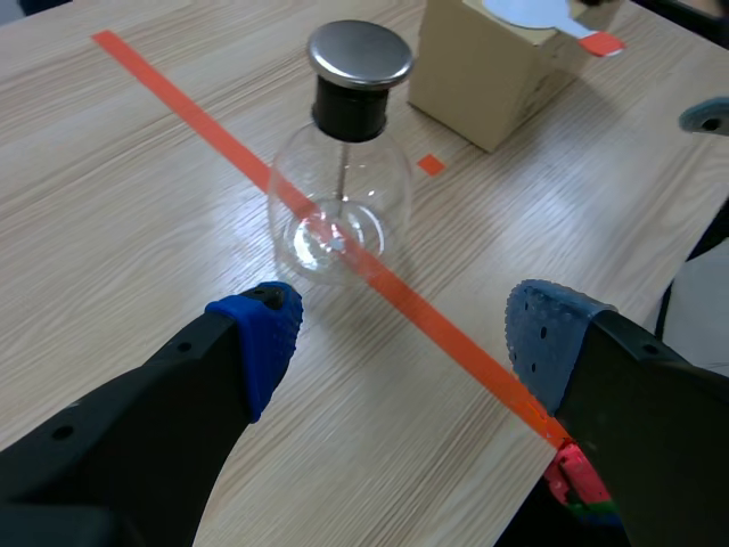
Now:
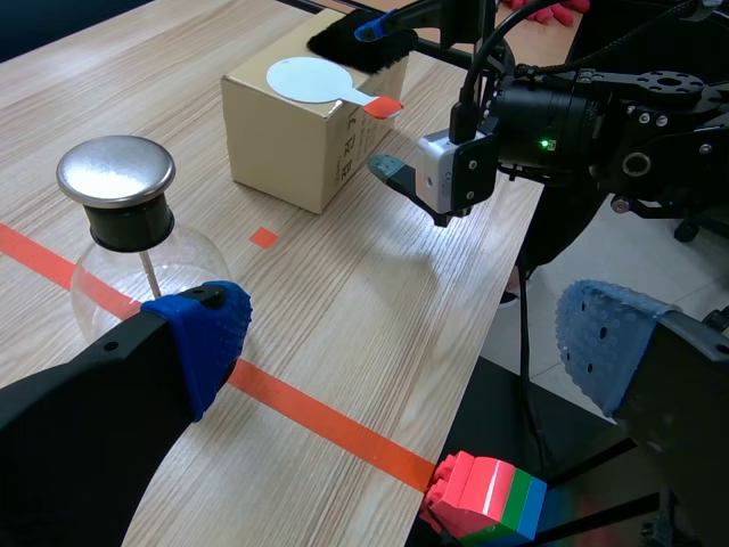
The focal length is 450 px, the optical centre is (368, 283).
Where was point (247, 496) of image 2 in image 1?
[386, 403]
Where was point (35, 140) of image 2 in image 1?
[232, 33]
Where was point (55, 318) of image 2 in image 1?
[234, 200]
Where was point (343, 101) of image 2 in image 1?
[557, 31]
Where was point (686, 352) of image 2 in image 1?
on the gripper
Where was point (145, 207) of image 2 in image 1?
[371, 98]
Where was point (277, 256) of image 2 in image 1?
[442, 186]
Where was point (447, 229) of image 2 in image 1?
[622, 195]
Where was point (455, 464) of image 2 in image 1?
hidden
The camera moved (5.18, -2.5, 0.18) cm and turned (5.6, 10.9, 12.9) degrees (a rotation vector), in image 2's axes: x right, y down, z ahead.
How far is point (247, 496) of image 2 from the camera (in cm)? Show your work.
Match in image 1: (386, 403)
Lens distortion: small
With the camera's turn undone = (386, 403) rotated by (-5.6, -10.9, -12.9) degrees = (332, 454)
Disparity in x = 332 - 247 = 85 px
Pixels from centre = 332 - 368 = -36 px
Depth = (focal length × move right - pixels from centre × move ahead) / disparity = (450 × 5.18 - (-36) × 0.18) / 85 = (2331 - (-6.48)) / 85 = 2337.48 / 85 = 27.5 cm
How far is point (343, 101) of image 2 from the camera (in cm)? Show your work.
Match in image 1: (557, 31)
Lens distortion: small
With the camera's turn undone = (557, 31) rotated by (-5.6, -10.9, -12.9) degrees = (407, 73)
Disparity in x = 407 - 343 = 64 px
Pixels from centre = 407 - 368 = 39 px
Depth = (focal length × move right - pixels from centre × move ahead) / disparity = (450 × 5.18 - 39 × 0.18) / 64 = (2331 - 7.02) / 64 = 2323.98 / 64 = 36.3 cm
